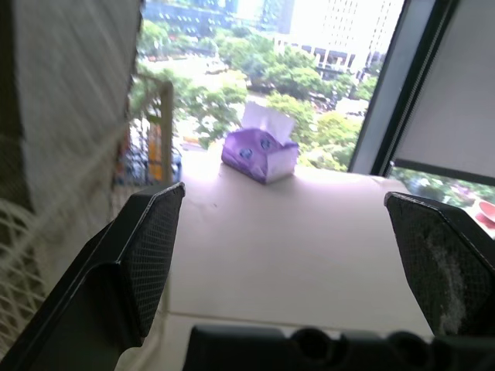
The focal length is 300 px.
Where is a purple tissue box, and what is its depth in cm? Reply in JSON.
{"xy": [251, 151], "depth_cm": 53.1}
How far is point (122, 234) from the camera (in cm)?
6.5
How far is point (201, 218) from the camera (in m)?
0.440
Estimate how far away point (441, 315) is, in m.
0.068
